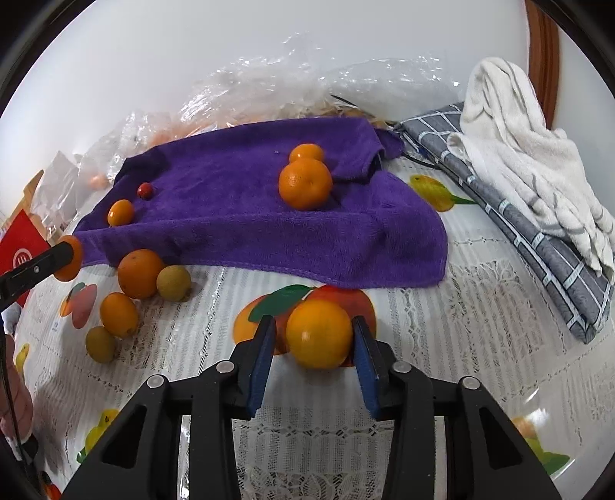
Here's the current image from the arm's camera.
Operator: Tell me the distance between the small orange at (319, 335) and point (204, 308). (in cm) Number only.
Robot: 8.6
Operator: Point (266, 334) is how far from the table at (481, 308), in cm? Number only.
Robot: 13.1
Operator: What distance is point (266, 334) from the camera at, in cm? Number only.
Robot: 9.9
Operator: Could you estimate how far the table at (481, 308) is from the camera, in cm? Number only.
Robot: 12.2
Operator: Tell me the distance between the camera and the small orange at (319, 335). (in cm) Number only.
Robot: 9.9
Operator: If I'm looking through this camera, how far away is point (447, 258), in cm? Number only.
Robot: 15.1
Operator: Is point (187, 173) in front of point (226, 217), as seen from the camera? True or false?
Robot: False
